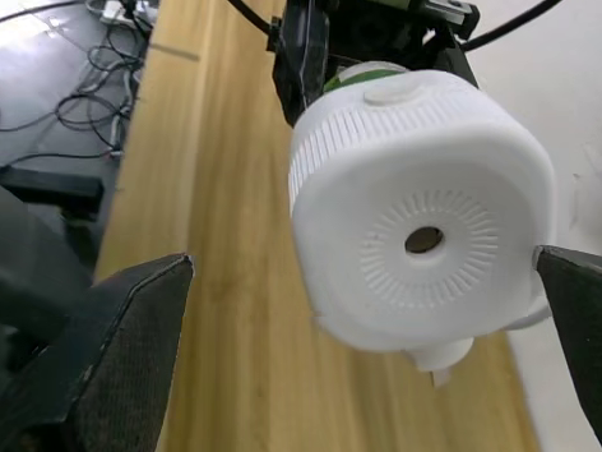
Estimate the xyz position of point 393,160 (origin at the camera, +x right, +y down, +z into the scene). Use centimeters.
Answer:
(1.9, -1.3, 10.2)

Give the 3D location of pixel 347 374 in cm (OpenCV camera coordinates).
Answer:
(3.0, 9.6, 32.2)

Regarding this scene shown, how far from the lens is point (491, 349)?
35.7 centimetres

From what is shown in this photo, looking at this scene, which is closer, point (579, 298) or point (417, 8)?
point (579, 298)

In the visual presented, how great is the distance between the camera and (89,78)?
138.4 centimetres

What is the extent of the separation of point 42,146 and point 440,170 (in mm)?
1310

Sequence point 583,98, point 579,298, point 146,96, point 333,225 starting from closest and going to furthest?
point 579,298
point 333,225
point 583,98
point 146,96

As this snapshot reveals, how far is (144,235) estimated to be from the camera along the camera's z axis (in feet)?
1.134

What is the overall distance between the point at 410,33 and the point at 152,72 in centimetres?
29.8

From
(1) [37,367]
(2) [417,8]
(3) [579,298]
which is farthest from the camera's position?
(2) [417,8]

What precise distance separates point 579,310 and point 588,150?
0.914 feet

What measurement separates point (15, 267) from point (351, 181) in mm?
430

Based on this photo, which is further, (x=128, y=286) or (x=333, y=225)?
(x=333, y=225)

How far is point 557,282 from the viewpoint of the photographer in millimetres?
93

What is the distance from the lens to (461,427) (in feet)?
1.041

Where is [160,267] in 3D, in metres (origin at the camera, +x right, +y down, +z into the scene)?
(-0.026, 0.008, 0.093)

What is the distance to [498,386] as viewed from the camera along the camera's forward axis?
1.117 feet

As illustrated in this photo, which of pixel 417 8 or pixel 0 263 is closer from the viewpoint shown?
pixel 417 8

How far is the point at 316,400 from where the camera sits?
30.8 centimetres

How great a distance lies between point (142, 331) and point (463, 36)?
0.192 m

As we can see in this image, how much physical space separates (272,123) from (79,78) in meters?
1.144

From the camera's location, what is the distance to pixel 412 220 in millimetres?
112

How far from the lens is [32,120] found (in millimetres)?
1255
